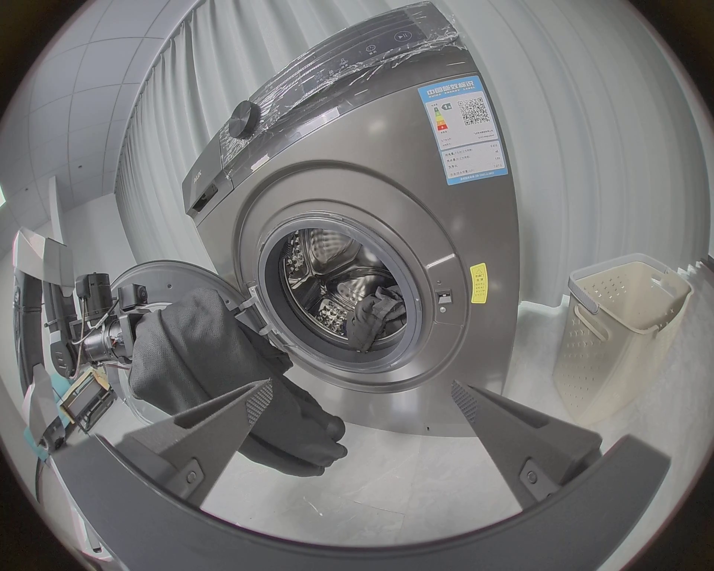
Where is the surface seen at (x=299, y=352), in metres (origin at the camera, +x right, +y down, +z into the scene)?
(-0.142, 0.166, 0.448)

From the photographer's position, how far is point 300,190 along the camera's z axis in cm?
24.8

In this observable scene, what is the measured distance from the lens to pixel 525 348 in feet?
1.811

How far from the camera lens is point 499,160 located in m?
0.145

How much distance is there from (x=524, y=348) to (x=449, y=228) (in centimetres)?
69.2

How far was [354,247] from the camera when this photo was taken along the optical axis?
1.869 ft

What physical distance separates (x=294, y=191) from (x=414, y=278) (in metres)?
0.207

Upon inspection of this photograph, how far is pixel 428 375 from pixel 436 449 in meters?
0.303

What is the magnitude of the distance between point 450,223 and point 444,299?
10.2cm

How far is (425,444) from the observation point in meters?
0.424

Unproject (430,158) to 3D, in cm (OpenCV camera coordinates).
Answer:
(7.5, -13.1, 17.1)

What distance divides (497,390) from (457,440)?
25.7 cm

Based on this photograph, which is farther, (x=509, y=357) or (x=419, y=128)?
(x=509, y=357)

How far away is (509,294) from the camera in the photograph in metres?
0.204

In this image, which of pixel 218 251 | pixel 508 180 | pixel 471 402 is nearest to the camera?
pixel 471 402

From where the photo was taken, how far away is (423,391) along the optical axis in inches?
13.51

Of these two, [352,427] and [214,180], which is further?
[352,427]

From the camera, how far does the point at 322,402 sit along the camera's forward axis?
0.536m

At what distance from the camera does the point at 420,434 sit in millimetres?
441

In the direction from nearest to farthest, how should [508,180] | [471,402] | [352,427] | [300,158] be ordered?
[471,402] → [508,180] → [300,158] → [352,427]

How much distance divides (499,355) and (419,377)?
14.7 cm

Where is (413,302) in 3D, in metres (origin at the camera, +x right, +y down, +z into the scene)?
(0.077, 0.023, 0.263)

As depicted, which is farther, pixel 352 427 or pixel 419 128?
pixel 352 427
